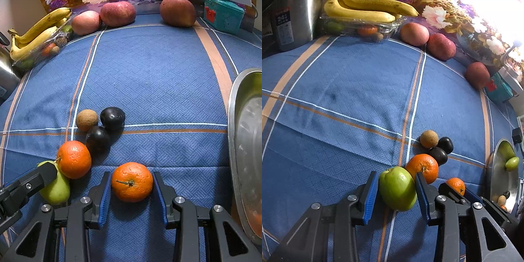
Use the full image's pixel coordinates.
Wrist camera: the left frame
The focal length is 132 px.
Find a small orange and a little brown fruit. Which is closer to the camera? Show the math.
Small orange: pixel (132, 182), depth ≈ 10.2 cm
Little brown fruit: pixel (87, 119), depth ≈ 13.6 cm
Depths: 10.2 < 13.6
Answer: small orange
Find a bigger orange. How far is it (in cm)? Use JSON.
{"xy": [74, 159], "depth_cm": 11.4}
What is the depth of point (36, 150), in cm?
16.5
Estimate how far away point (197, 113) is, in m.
0.130
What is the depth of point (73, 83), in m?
0.179
